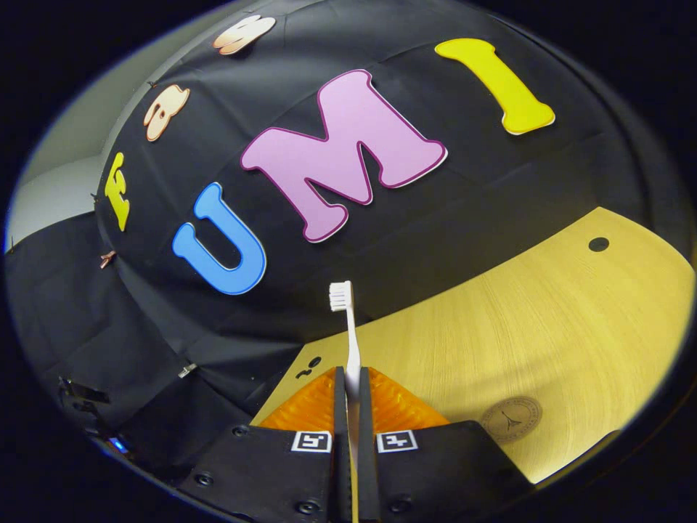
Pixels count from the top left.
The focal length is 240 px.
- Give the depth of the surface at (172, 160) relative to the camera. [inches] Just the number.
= 17.7
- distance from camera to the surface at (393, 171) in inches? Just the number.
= 17.4
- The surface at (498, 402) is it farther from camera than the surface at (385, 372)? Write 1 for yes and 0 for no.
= 0
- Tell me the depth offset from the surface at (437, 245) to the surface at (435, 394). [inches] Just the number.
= -7.2
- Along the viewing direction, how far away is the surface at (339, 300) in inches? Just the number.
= 7.2
